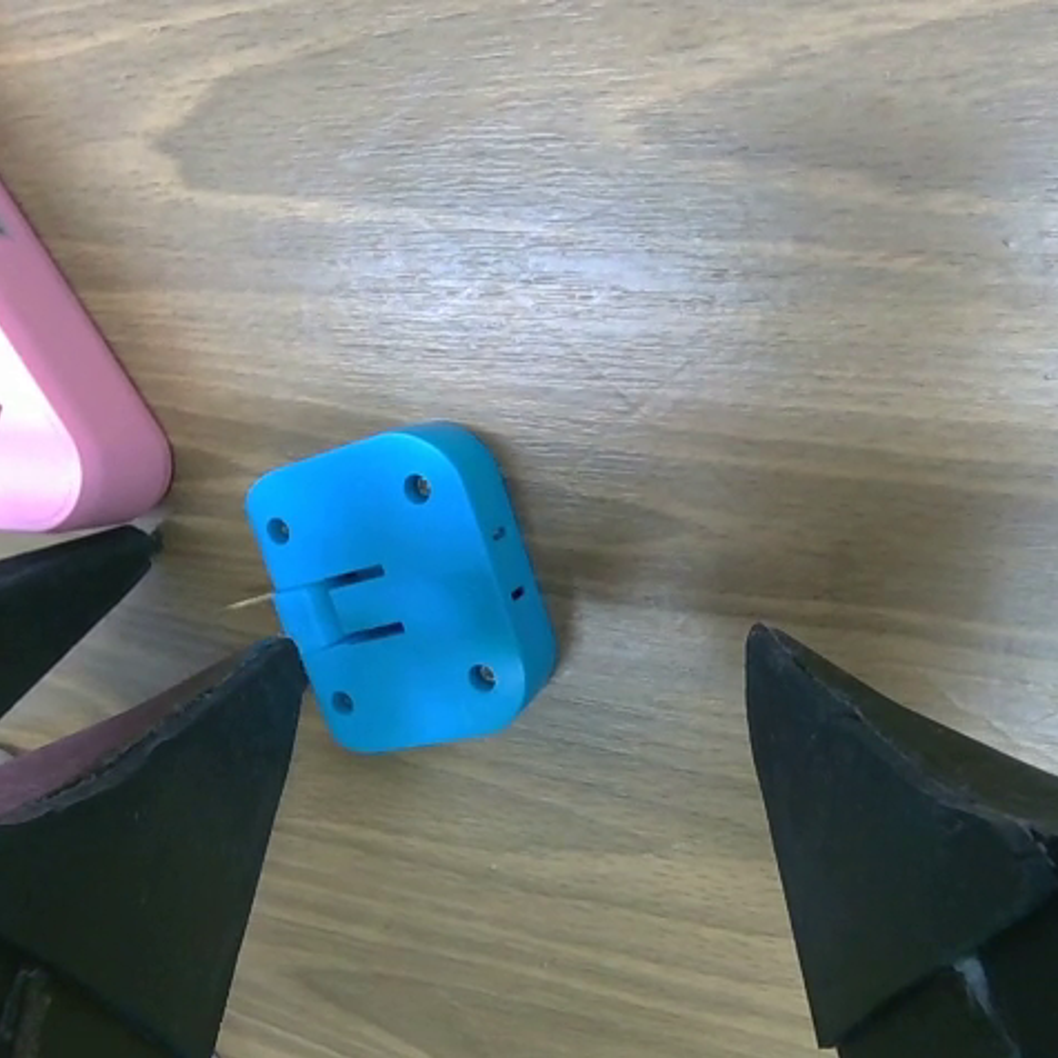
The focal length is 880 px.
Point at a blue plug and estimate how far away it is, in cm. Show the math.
Location: (410, 605)
Edges: (356, 442), (455, 740)
Apparent size = √((455 - 356)² + (740 - 442)²) = 314 px
Actual size ≈ 6.4 cm
Distance = focal length · actual size / apparent size = 880 · 6.4 / 314 = 17.9 cm
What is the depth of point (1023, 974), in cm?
6.2
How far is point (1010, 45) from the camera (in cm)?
13.1
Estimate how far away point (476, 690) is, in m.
0.18
